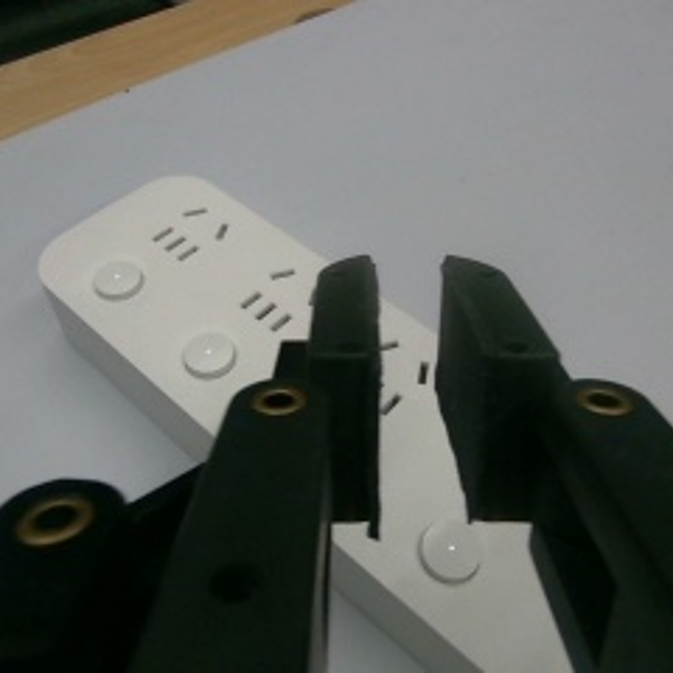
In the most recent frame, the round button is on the right.
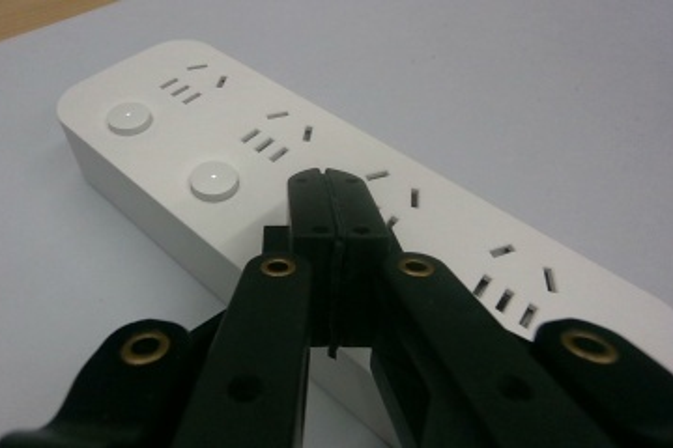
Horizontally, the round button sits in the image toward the left.
